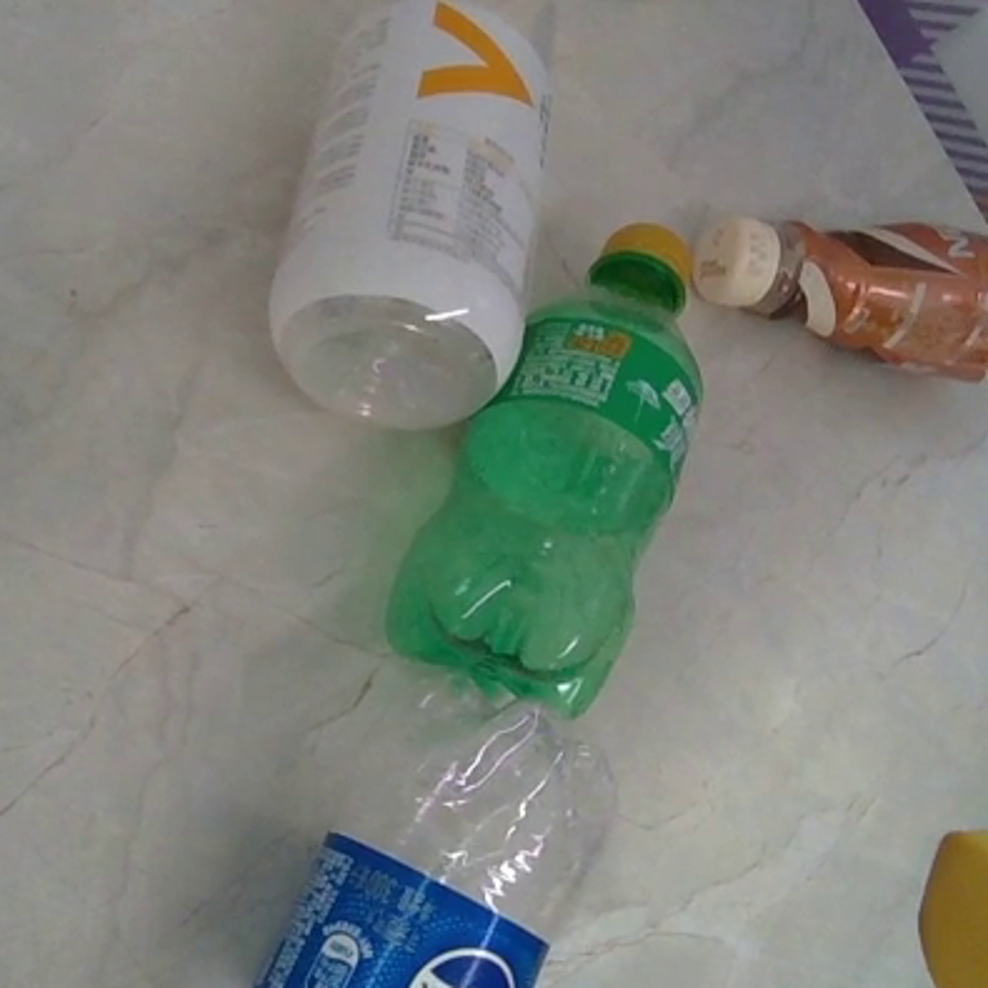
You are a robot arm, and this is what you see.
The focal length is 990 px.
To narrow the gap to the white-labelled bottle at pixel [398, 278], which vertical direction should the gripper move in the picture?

Up.

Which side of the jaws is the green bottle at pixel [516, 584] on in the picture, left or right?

Right.

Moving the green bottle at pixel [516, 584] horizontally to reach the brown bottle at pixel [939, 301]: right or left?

Right.

